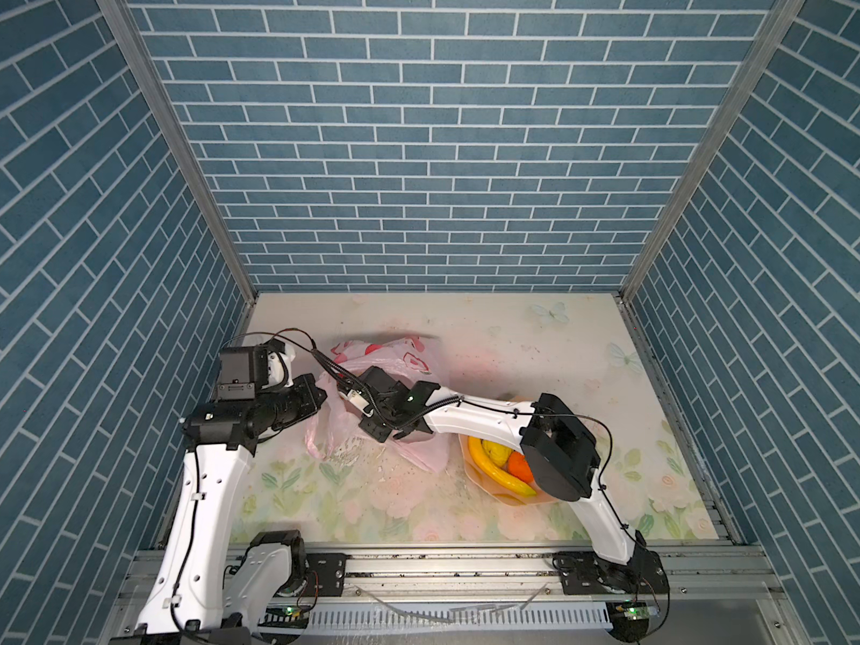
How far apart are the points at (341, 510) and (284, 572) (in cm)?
21.5
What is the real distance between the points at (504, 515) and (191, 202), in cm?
103.0
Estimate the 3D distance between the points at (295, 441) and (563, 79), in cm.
97.7
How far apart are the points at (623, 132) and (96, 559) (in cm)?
133.0
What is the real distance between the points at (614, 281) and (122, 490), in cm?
134.8
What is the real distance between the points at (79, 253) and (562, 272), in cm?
114.2
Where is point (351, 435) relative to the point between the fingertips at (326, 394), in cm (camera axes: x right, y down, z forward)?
3.5, 9.6, 7.1
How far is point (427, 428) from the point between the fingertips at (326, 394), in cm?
21.4
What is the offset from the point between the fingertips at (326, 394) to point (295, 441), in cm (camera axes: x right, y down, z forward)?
-11.5, 13.9, 17.6
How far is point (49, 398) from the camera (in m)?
0.583
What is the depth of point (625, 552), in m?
0.626
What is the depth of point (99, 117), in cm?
69.1
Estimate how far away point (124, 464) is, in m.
0.743
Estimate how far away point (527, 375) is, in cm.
107.4
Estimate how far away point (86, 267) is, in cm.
65.8
